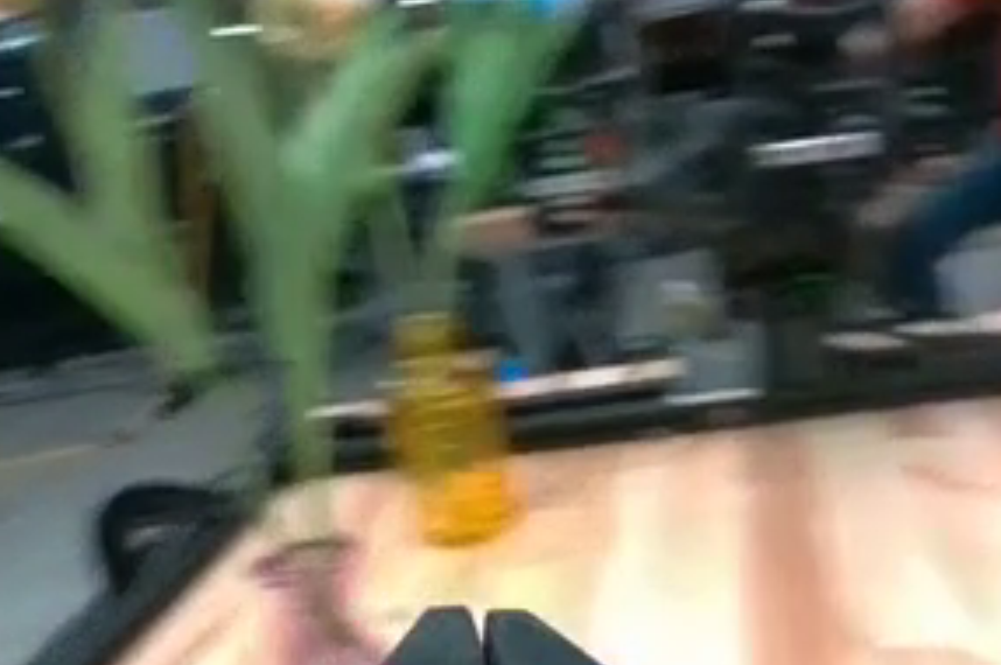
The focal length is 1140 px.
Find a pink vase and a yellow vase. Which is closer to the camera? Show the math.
Pink vase: at (327, 652), depth: about 38.5 cm
Yellow vase: at (449, 435), depth: about 64.1 cm
Compare the depths: 38.5 < 64.1
Closer: pink vase
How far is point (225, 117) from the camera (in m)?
0.289
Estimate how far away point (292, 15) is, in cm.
41.1
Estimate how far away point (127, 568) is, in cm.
76.1
